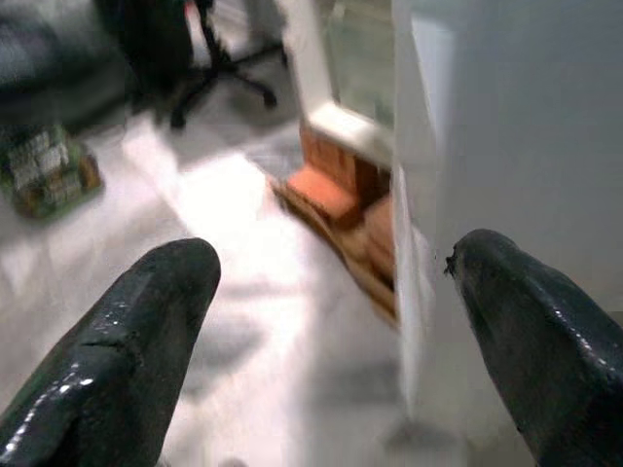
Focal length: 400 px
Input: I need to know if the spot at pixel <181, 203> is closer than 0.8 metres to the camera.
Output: no
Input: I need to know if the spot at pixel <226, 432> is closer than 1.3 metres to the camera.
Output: yes
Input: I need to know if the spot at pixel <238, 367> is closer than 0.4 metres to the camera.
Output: no
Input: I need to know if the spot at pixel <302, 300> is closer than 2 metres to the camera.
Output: yes
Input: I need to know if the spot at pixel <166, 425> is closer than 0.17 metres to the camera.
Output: yes
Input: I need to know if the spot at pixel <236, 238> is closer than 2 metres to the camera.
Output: yes
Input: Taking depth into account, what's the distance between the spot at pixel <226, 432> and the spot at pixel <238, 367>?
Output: Straight-line distance, the spot at pixel <226, 432> to the spot at pixel <238, 367>: 0.124 metres.
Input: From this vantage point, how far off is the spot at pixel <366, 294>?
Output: In camera coordinates, the spot at pixel <366, 294> has a depth of 0.871 metres.
